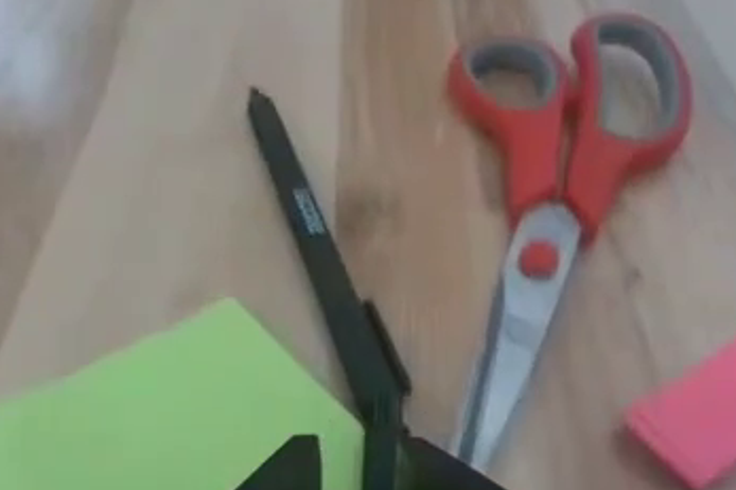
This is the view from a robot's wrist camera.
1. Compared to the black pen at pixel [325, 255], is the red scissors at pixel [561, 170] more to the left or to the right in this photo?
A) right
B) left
A
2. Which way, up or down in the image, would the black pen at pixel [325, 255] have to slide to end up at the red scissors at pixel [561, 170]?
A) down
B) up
B
